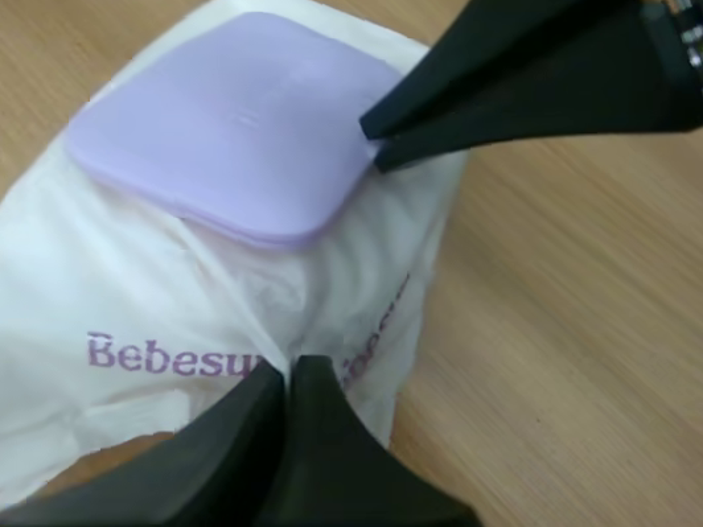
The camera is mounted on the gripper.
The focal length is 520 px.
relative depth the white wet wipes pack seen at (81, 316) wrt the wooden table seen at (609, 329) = -3.1 inches
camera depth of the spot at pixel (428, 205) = 7.1 inches
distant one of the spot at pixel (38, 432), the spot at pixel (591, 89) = The spot at pixel (38, 432)
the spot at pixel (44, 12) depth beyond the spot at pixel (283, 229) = 4.7 inches
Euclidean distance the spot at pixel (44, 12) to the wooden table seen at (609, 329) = 12.6 inches
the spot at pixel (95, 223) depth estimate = 5.9 inches
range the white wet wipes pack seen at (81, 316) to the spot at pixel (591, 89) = 5.6 inches
